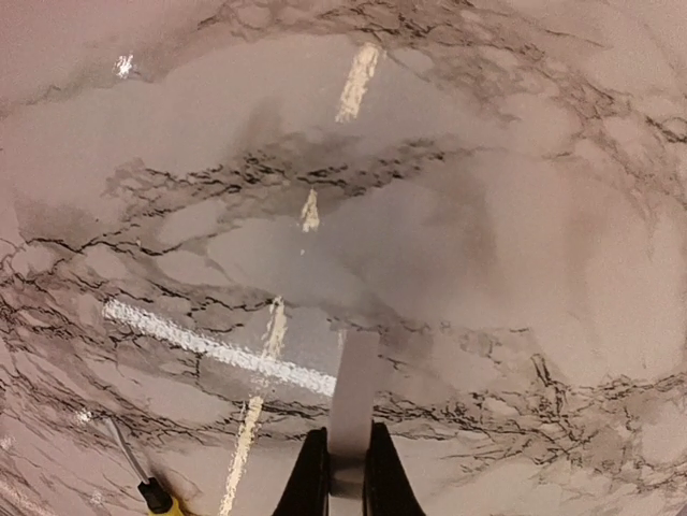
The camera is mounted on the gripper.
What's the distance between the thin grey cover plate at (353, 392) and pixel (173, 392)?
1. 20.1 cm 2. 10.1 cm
2
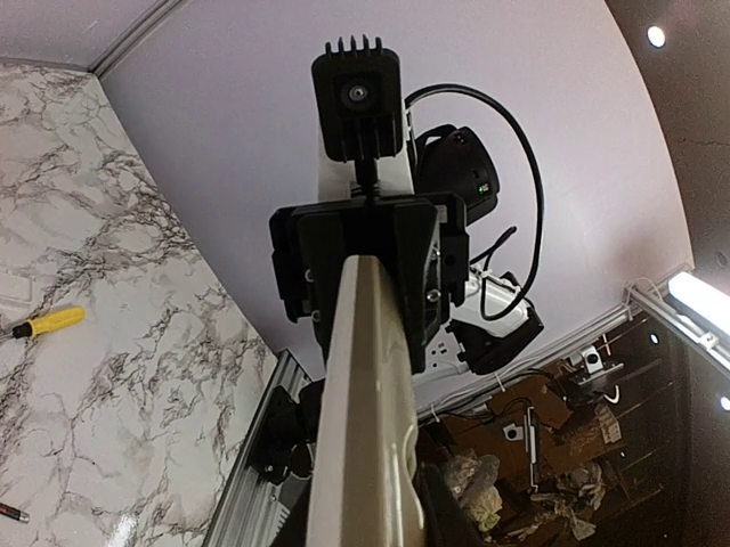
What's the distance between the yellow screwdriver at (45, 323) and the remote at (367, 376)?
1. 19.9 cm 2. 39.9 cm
2
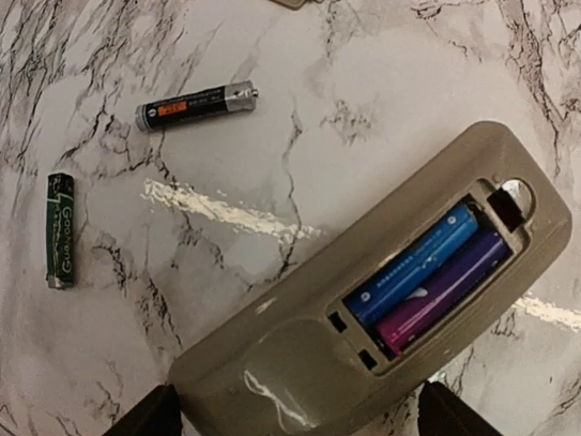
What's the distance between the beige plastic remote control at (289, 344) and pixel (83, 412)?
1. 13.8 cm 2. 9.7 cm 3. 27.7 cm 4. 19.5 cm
2
